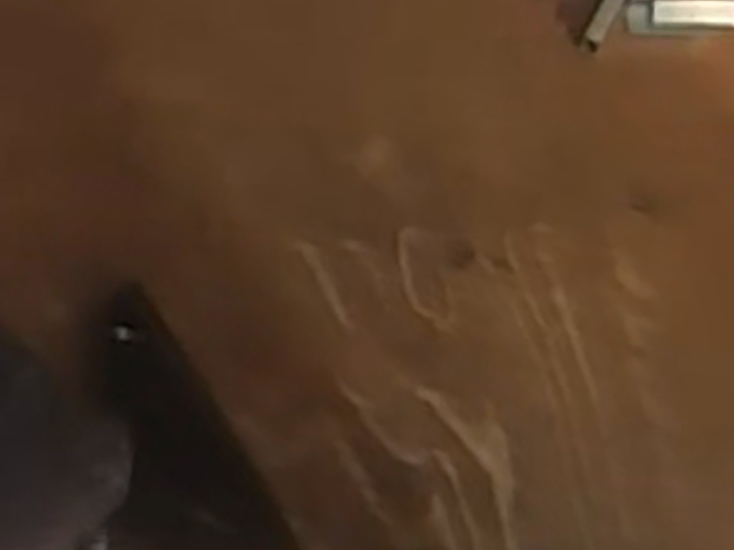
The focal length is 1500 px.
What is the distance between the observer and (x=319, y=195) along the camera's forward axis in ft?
1.874

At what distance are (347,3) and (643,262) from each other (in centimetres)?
15.3

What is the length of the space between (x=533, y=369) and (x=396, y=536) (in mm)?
80

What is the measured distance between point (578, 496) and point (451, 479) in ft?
0.153

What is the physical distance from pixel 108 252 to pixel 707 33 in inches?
9.82

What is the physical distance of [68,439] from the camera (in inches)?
14.44

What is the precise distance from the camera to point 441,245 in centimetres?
56.7

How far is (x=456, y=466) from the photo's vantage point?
0.544 meters

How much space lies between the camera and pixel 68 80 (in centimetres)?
57.1

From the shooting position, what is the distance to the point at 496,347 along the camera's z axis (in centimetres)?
55.7

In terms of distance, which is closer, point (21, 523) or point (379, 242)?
point (21, 523)

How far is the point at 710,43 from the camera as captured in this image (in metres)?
0.593

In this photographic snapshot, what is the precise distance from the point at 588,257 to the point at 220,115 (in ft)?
0.492

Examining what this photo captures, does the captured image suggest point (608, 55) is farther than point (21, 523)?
Yes

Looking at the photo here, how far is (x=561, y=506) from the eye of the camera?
542mm

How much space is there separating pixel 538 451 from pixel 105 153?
196mm

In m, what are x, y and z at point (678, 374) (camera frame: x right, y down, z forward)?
(0.116, 0.037, 0.558)

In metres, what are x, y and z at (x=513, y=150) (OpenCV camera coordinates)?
(0.057, -0.048, 0.580)

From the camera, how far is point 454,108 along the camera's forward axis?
582 millimetres

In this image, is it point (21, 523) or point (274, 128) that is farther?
point (274, 128)

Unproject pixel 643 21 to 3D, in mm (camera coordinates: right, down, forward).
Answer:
(110, -101, 595)
